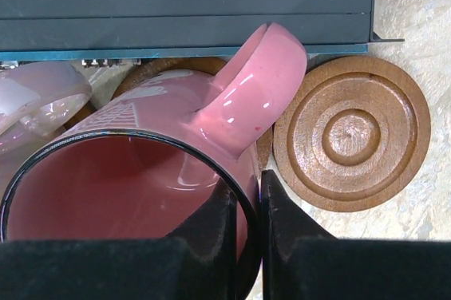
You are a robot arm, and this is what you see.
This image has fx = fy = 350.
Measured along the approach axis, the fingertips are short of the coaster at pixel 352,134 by 2.8 inches.
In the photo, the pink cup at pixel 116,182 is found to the left of the gripper.
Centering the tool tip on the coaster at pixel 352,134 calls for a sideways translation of 2.7 inches right.
